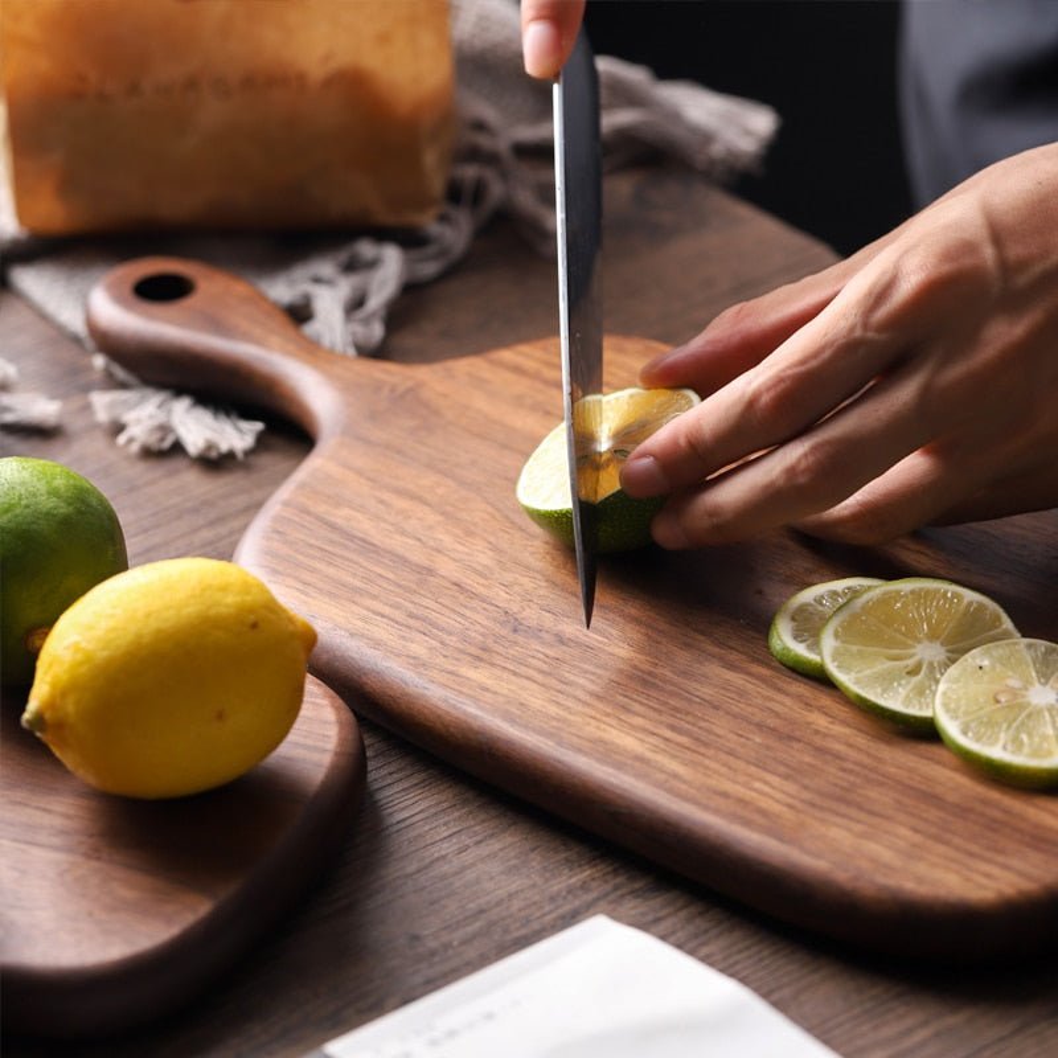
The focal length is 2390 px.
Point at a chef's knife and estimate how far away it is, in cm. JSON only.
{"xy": [579, 288], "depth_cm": 71.3}
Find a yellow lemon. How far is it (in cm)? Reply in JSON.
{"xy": [171, 677], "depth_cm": 62.8}
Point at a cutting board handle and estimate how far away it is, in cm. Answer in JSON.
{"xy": [213, 339], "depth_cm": 88.6}
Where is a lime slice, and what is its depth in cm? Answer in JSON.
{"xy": [905, 643], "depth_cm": 70.2}
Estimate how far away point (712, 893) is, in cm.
66.3
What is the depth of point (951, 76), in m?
0.98
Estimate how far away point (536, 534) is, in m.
0.78
